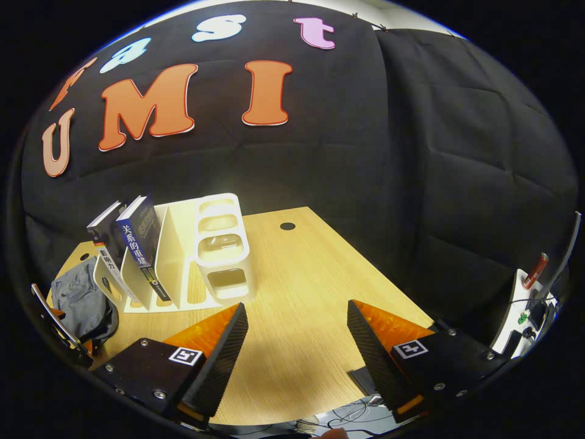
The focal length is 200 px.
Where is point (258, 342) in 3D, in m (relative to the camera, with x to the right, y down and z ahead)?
(-0.058, 0.242, 0.270)

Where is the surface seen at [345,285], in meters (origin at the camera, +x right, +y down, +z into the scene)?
(0.118, 0.165, 0.398)

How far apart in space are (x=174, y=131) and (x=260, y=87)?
0.318 metres

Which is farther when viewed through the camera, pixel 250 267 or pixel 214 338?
pixel 250 267

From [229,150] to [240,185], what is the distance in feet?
0.473

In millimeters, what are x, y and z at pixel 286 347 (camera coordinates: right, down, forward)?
(-10, 243, 262)

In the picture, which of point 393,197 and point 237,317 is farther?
point 393,197

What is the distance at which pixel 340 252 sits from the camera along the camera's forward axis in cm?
51.2

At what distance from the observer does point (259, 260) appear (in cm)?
49.3

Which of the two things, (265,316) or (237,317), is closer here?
(237,317)

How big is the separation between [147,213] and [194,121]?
14.53 inches

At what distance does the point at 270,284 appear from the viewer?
1.351ft

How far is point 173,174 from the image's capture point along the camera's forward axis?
550 mm

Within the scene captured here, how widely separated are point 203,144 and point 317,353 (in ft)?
2.248

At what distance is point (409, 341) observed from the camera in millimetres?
68

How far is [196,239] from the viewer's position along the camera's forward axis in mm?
333

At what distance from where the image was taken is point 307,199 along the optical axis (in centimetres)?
78.4

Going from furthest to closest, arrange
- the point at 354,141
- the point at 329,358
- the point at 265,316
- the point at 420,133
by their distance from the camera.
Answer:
the point at 354,141
the point at 420,133
the point at 265,316
the point at 329,358

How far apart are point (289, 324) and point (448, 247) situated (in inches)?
24.81

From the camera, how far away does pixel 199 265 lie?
0.289 meters

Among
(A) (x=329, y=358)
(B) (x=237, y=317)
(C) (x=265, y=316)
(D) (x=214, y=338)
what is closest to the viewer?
(D) (x=214, y=338)

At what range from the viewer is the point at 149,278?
0.980 feet

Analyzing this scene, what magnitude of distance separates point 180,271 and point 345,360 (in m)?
0.445
